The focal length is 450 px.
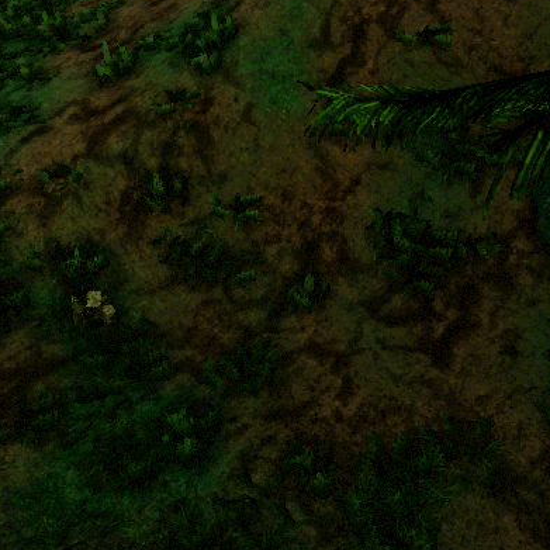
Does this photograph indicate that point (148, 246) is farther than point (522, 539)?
Yes

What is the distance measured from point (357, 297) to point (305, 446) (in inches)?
85.3

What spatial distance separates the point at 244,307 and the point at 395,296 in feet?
6.57

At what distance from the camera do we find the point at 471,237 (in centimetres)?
574

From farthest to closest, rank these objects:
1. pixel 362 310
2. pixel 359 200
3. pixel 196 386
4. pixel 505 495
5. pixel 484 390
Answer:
pixel 359 200
pixel 362 310
pixel 196 386
pixel 484 390
pixel 505 495

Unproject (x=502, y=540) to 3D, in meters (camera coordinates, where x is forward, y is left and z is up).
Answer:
(3.49, -1.76, -2.02)

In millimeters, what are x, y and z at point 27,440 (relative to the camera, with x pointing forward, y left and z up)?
(4861, 2426, -1613)

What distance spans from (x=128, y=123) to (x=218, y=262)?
2.49 m

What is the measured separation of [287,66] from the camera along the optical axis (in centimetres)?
635

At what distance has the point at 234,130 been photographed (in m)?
6.42

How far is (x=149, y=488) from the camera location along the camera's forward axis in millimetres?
4256

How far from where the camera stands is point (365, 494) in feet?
12.7

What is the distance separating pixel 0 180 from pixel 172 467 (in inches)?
184

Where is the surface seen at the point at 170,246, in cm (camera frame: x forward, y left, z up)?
(631, 140, 42)

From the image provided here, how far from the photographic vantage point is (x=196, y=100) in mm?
6518

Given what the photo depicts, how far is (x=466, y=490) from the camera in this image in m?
3.78

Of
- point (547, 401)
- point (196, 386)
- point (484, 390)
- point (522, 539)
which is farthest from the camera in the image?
point (196, 386)

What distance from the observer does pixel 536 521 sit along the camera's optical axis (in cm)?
356

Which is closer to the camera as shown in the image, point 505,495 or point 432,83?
point 505,495

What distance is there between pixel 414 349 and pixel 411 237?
1.62 meters

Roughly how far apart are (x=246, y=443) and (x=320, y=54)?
5.28 m

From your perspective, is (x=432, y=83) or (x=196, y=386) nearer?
(x=196, y=386)

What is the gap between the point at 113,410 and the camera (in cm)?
503
